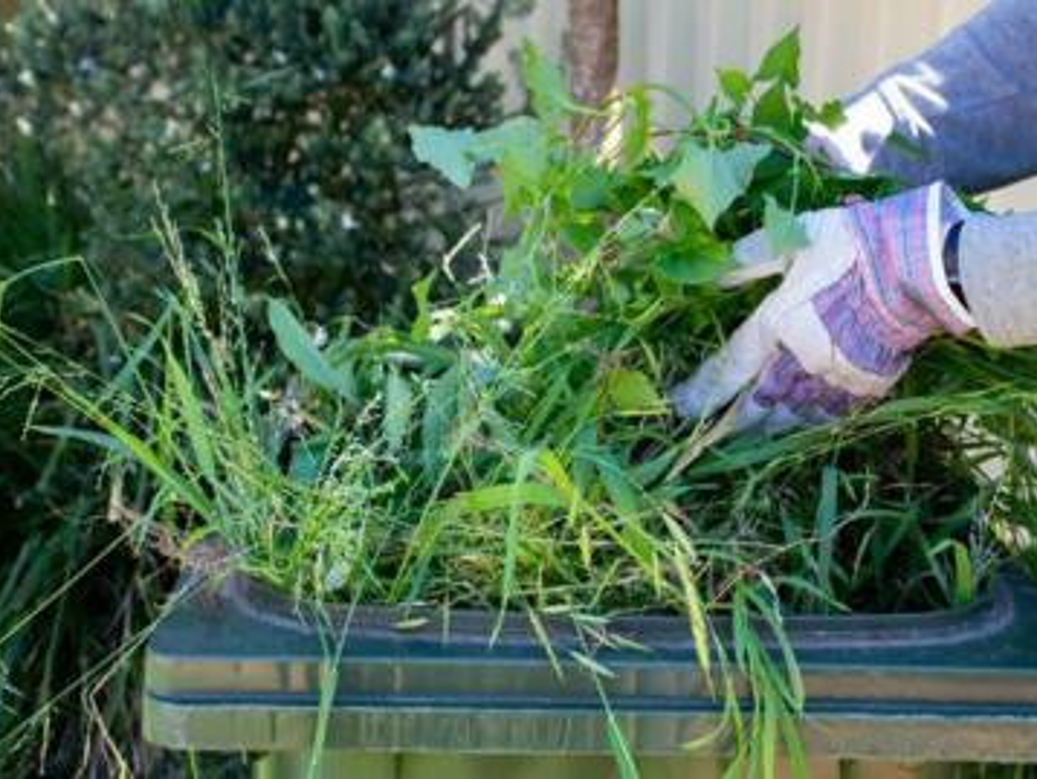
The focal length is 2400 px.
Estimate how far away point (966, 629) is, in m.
1.447
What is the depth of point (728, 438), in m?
1.584
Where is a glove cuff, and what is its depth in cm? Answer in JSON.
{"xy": [913, 259], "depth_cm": 150.3}
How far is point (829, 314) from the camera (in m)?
1.533
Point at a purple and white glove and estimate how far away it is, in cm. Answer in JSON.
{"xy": [835, 314], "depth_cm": 153.2}
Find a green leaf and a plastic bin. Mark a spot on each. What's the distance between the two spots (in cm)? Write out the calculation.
Green leaf: at (305, 351), depth: about 166.2 cm
Plastic bin: at (650, 693), depth: about 141.0 cm
Difference across the image: about 31.0 cm
Depth difference = 166.2 - 141.0 = 25.2 cm
Distance = sqrt(difference across the image^2 + depth difference^2) = sqrt(31.0^2 + 25.2^2) = 40.0 cm
